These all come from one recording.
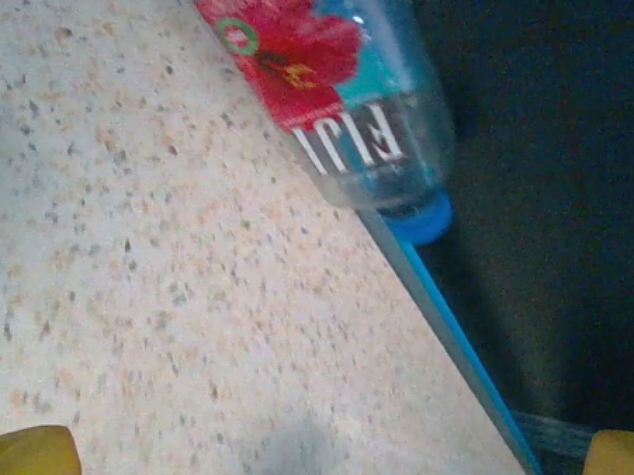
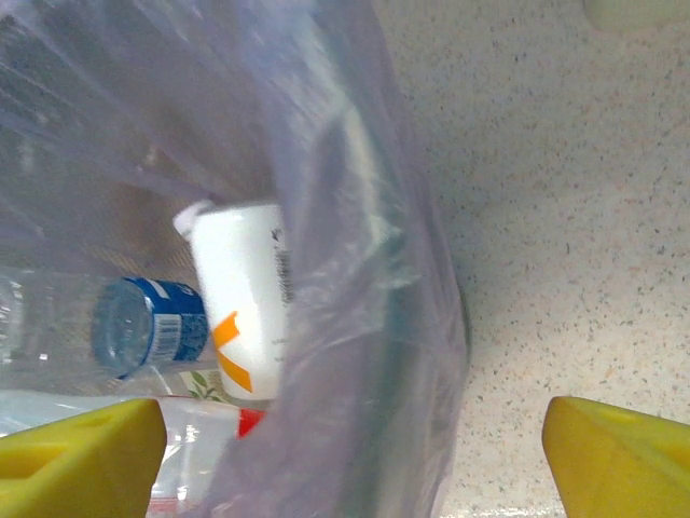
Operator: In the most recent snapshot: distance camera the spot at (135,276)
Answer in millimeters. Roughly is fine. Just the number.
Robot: 297
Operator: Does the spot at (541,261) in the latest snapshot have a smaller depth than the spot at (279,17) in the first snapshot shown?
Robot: No.
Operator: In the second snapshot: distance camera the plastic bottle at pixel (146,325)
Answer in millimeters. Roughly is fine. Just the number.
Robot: 254
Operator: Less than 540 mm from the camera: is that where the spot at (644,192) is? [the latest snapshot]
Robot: Yes.
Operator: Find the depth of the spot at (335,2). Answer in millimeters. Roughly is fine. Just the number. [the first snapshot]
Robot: 145
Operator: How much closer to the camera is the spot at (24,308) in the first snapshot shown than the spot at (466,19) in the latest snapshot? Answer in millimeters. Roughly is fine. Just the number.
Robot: 247
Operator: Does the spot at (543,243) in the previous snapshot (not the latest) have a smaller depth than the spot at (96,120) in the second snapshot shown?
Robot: No.
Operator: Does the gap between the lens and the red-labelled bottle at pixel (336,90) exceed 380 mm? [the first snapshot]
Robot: No.
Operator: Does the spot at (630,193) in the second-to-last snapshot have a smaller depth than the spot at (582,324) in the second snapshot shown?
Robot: Yes.
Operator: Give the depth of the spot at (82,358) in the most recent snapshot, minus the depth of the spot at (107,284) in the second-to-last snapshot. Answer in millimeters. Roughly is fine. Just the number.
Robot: 87
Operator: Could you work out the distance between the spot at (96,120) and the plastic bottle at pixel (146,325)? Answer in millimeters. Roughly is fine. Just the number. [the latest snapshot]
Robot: 118
